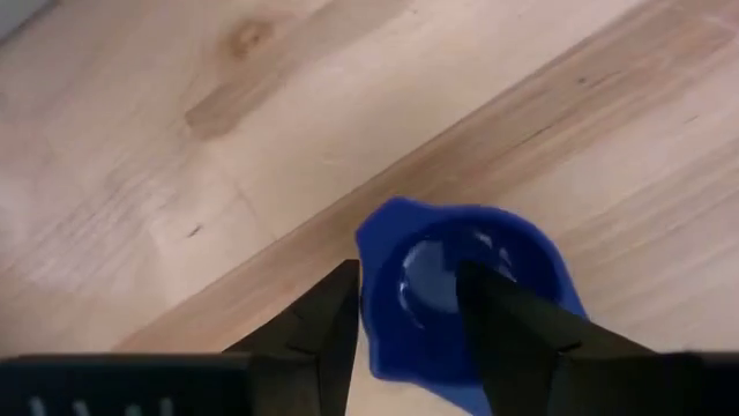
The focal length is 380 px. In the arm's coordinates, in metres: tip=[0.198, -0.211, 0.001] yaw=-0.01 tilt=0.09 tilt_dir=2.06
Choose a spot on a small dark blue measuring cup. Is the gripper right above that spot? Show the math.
Small dark blue measuring cup: at (430, 296)
Where the gripper would land: (407, 277)
Offset right in the image ≈ 0.007 m
Offset up in the image ≈ -0.005 m
Image right, in the arm's axes = (cos(yaw), sin(yaw)) = (cos(-0.01), sin(-0.01)) = (1.000, -0.010)
Image up, in the arm's axes = (-sin(yaw), cos(yaw)) = (0.010, 1.000)
Move = offset right * image right + offset up * image up = 0.007 * (1.000, -0.010) + (-0.005) * (0.010, 1.000) = (0.007, -0.005) m
New position = tip + move = (0.198, -0.211) + (0.007, -0.005) = (0.205, -0.216) m
Distance to move = sqrt(0.007^2 + (-0.005)^2) = 0.009 m
Lined up (within 0.02 m)? 0.009 < 0.02, so yes
